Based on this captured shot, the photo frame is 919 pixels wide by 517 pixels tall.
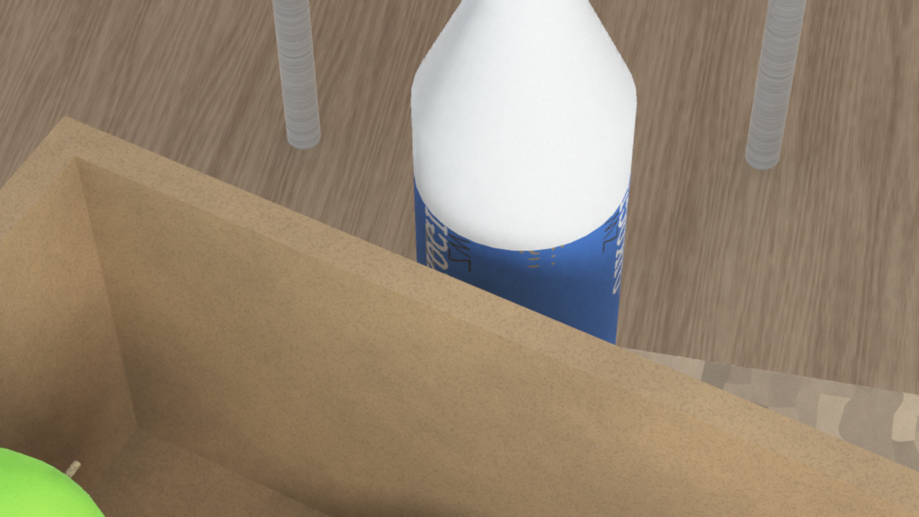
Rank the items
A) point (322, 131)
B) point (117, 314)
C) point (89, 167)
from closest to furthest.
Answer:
point (89, 167) < point (117, 314) < point (322, 131)

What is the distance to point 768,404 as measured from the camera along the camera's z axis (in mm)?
849

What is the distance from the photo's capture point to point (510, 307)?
26.31 inches

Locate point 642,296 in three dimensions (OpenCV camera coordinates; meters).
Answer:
(0.144, 0.030, 1.636)

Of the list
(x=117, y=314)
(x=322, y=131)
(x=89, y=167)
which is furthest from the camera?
(x=322, y=131)

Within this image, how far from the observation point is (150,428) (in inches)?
32.90

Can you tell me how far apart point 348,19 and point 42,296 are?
3.682 feet

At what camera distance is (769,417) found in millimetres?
642

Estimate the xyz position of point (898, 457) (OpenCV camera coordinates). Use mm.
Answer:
(175, 79, 833)

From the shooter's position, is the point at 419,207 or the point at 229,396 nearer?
the point at 419,207

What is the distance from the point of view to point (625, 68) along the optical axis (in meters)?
0.700

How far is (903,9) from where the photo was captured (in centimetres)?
182.7

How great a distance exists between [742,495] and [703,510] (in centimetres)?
2.2

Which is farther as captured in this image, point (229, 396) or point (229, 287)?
point (229, 396)

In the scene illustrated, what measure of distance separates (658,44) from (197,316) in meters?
1.107

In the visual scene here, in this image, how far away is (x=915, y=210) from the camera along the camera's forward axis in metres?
1.688

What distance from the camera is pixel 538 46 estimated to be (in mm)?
657

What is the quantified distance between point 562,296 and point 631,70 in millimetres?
1072

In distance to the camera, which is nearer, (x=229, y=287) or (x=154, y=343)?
(x=229, y=287)

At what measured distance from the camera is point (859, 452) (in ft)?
2.079

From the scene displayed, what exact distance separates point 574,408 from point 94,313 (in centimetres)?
19.8

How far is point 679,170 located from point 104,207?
1.037 metres

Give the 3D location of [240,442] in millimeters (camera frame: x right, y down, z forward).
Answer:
(-84, 71, 806)
